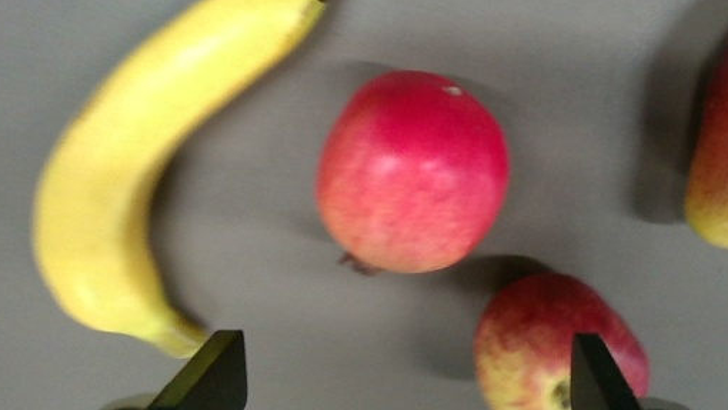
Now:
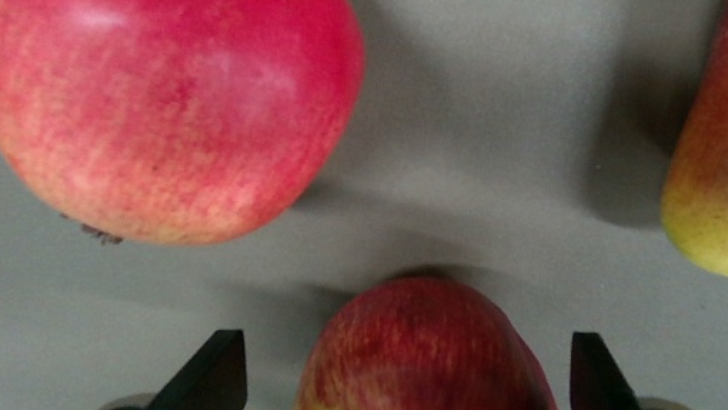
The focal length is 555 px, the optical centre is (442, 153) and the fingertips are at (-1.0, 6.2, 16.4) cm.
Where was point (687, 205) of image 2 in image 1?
[701, 209]
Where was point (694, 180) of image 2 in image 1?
[703, 194]
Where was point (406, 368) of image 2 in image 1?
[552, 325]
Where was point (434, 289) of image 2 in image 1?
[552, 279]
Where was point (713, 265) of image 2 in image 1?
[721, 242]
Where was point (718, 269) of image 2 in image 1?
[725, 245]
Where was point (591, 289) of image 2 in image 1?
[645, 267]
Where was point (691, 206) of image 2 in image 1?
[703, 209]
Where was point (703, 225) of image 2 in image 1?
[712, 220]
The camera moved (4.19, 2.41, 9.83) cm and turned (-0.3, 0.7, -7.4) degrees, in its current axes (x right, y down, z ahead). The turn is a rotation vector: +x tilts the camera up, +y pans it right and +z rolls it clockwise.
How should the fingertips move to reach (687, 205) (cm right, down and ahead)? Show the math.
Same point in image 1: (701, 209)
Lens distortion: small
Corrected for the turn = (701, 209) rotated by (0.3, -0.7, 7.4) degrees = (684, 238)
Disparity in y = 238 − 205 = 33 px
Pixels from centre = 238 − 153 = 85 px
Depth = (focal length × move down − pixels from centre × move ahead) ÷ disparity = (555 × 2.41 − 85 × 9.83) ÷ 33 = (1337.55 − 835.55) ÷ 33 = 502 ÷ 33 = 15.2 cm
Right of the camera = (x − centre x) × depth ÷ focal length = (687 − 442) × 15.2 ÷ 555 = 6.7 cm
Down from the camera = (y − centre y) × depth ÷ focal length = (205 − 153) × 15.2 ÷ 555 = 1.4 cm
From the fingertips = (right, down, depth) − fingertips = (6.7, 1.4, 15.2) − (-1.0, 6.2, 16.4) = (7.7, -4.8, -1.2) cm
Between the fingers? no
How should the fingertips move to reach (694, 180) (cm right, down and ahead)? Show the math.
Same point in image 1: (703, 194)
Lens distortion: small
Corrected for the turn = (703, 194) rotated by (0.3, -0.7, 7.4) degrees = (687, 223)
Disparity in y = 223 − 180 = 43 px
Pixels from centre = 223 − 153 = 70 px
Depth = (focal length × move down − pixels from centre × move ahead) ÷ disparity = (555 × 2.41 − 70 × 9.83) ÷ 43 = (1337.55 − 688.1) ÷ 43 = 649.45 ÷ 43 = 15.1 cm
Right of the camera = (x − centre x) × depth ÷ focal length = (694 − 442) × 15.1 ÷ 555 = 6.9 cm
Down from the camera = (y − centre y) × depth ÷ focal length = (180 − 153) × 15.1 ÷ 555 = 0.7 cm
From the fingertips = (right, down, depth) − fingertips = (6.9, 0.7, 15.1) − (-1.0, 6.2, 16.4) = (7.9, -5.5, -1.3) cm
Between the fingers? no
